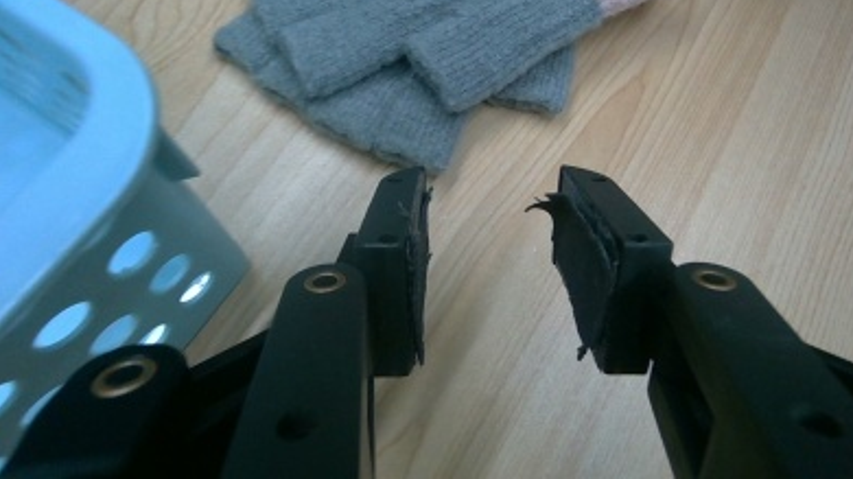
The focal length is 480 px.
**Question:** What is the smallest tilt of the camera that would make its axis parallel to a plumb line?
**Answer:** approx. 19°

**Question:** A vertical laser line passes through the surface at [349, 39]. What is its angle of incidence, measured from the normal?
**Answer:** approx. 5°

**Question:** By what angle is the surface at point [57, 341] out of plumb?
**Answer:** approx. 3°

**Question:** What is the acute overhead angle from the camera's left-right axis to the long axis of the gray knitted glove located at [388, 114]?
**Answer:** approx. 28°

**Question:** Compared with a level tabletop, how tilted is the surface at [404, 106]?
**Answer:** approx. 7°

